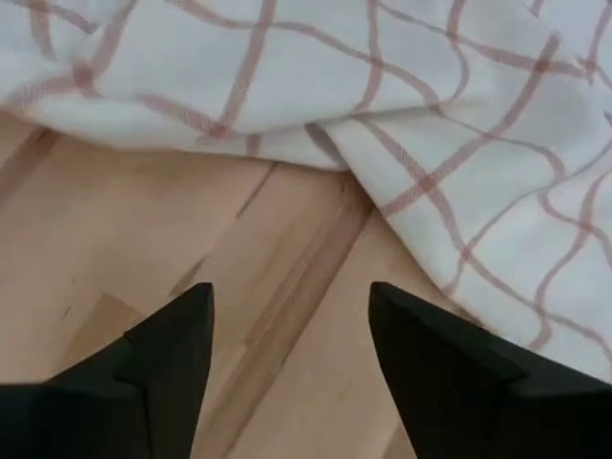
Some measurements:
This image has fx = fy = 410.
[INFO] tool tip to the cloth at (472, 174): 0.175 m
